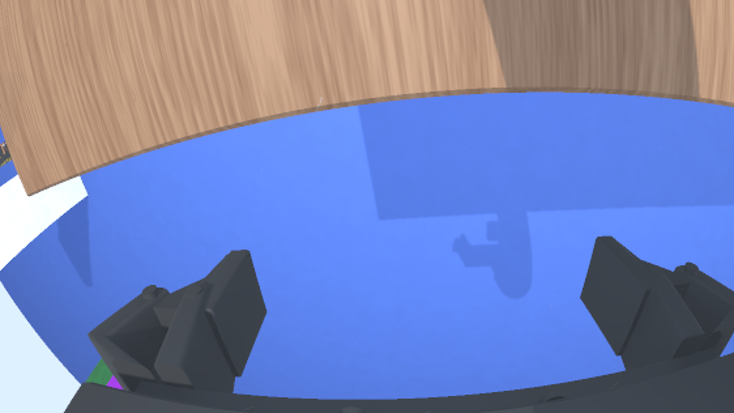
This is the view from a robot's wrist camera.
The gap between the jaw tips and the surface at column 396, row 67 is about 2.4 inches.
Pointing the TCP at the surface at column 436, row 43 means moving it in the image up.
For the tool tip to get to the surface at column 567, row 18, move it 1.4 inches to the right, 3.0 inches up and 0.3 inches forward.
